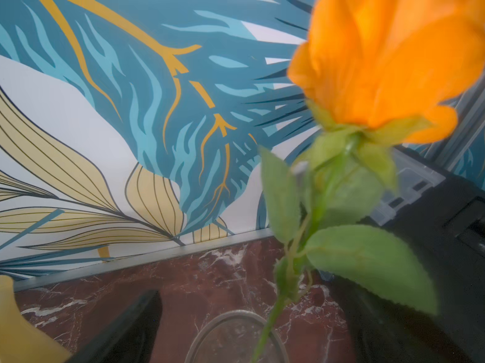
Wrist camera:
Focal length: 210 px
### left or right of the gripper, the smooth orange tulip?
Right

